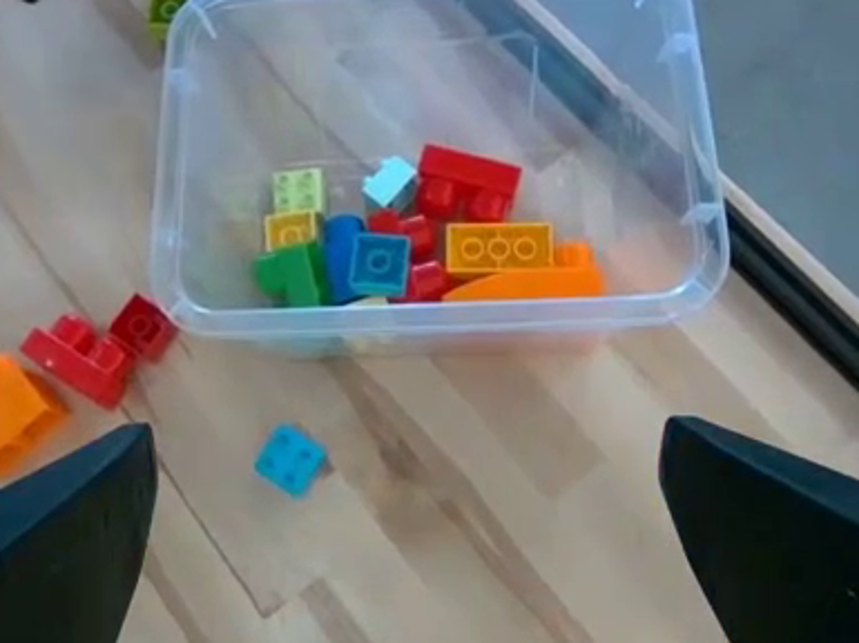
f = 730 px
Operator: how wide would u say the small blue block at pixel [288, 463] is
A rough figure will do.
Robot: 4 cm
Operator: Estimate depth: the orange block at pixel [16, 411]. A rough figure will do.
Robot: 45 cm
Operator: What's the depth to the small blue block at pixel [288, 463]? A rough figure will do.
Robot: 43 cm
